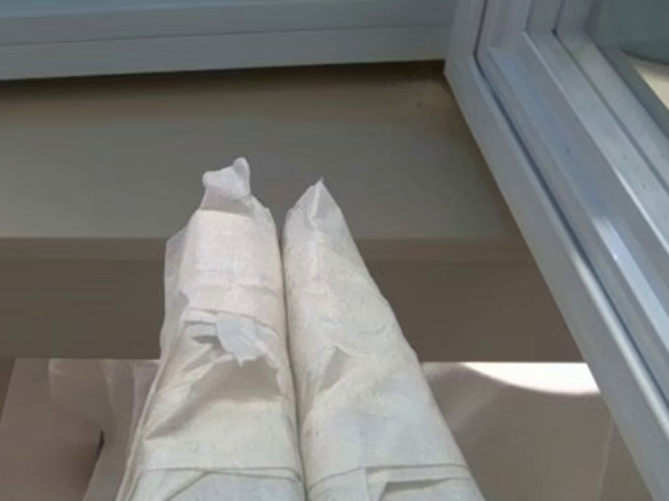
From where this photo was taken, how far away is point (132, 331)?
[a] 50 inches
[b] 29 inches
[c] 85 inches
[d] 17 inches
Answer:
[d] 17 inches
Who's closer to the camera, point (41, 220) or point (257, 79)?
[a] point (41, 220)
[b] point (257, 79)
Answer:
[a] point (41, 220)
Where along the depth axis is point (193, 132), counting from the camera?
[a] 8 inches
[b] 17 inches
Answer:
[b] 17 inches
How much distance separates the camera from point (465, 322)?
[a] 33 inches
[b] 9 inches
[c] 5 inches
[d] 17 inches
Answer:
[d] 17 inches
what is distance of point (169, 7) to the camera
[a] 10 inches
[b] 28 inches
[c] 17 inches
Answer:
[c] 17 inches
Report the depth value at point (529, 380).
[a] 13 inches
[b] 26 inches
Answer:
[b] 26 inches
